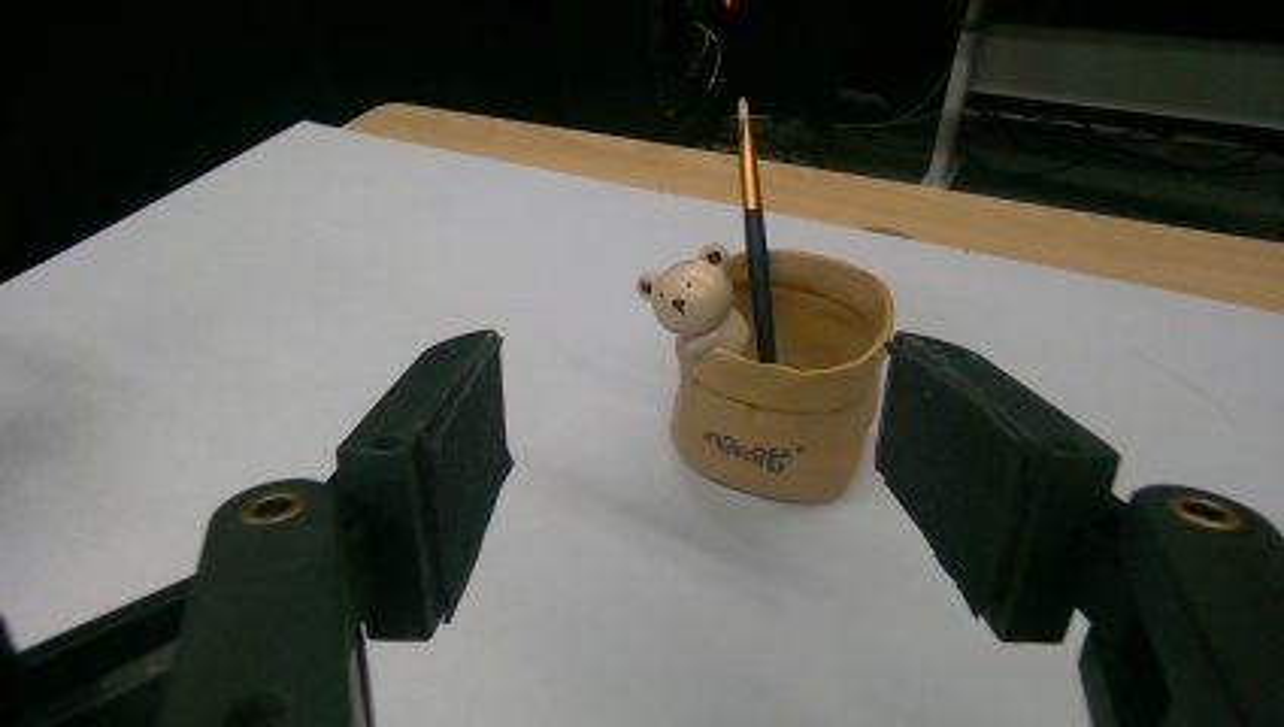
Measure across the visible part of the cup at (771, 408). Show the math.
True size ≈ 9.7 cm
Edge pixels: (750, 493), (810, 255)
Apparent size = √((810 − 750)² + (493 − 255)²) = 245 px
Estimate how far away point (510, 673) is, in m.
0.233
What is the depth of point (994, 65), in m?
1.436
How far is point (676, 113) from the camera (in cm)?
181.6
